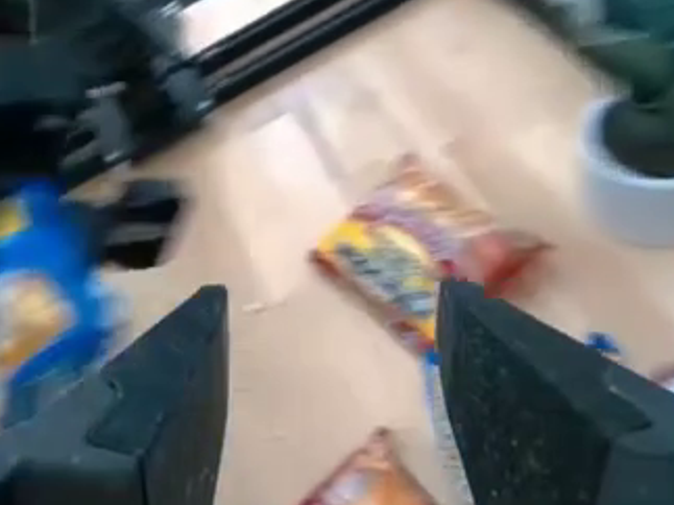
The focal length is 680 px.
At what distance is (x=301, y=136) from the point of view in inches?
25.58

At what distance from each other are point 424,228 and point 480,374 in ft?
1.407

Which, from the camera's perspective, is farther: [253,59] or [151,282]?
[253,59]

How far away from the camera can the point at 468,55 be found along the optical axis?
64.9cm

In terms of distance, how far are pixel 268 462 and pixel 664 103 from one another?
0.345 meters

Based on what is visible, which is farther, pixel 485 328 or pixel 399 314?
pixel 399 314

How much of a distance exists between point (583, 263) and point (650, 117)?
124 mm

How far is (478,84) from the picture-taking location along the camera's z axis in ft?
2.051

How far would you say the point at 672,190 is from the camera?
0.448 metres

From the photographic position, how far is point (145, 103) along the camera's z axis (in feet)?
2.194

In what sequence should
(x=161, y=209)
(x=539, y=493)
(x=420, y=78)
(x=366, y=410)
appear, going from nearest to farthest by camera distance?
1. (x=539, y=493)
2. (x=161, y=209)
3. (x=366, y=410)
4. (x=420, y=78)

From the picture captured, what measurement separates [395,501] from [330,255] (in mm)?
190

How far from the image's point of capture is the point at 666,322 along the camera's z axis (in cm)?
47.7

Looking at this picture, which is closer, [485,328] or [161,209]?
[485,328]

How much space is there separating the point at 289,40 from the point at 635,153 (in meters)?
0.377

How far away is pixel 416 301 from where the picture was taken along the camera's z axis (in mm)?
498

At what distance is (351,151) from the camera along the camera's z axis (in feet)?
2.050

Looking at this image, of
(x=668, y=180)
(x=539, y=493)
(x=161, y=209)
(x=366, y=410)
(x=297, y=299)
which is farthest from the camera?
(x=297, y=299)

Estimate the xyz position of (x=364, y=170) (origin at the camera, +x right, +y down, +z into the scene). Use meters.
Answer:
(0.023, -0.075, 0.609)

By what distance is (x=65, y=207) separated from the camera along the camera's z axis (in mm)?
299

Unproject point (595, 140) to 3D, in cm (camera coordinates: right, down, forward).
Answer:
(17.6, -7.8, 48.1)

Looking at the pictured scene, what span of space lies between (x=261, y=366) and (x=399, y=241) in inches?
5.69

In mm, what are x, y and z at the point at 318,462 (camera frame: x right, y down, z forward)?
(-15, 145, 484)
